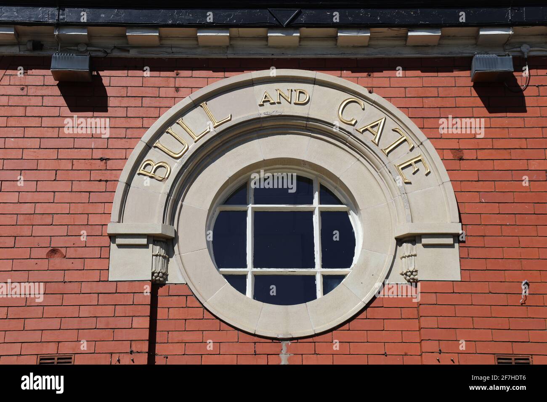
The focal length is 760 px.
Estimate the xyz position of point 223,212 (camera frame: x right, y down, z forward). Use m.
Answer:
(-0.83, 0.18, 12.58)

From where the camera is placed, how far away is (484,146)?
40.7 feet

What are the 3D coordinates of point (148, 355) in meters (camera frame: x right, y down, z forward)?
(-1.86, 2.30, 11.35)

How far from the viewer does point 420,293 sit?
11609 millimetres

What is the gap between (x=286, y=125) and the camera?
12.6 metres

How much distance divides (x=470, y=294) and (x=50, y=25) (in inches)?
314

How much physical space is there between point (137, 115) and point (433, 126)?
4.87m

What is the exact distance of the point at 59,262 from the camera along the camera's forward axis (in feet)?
38.4

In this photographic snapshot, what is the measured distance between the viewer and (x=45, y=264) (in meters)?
11.7

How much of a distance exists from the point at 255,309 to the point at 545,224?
4745 mm

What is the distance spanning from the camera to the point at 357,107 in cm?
1259

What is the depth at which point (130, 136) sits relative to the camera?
12.4 meters

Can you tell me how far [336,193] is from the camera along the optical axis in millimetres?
12680

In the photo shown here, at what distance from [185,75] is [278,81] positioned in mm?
1563

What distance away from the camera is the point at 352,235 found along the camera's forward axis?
12.4m

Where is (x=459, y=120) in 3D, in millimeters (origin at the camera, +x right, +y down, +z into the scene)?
(3066, -1327, 12547)

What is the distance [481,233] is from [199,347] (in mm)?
4718

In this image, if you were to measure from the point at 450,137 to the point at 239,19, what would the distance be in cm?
399
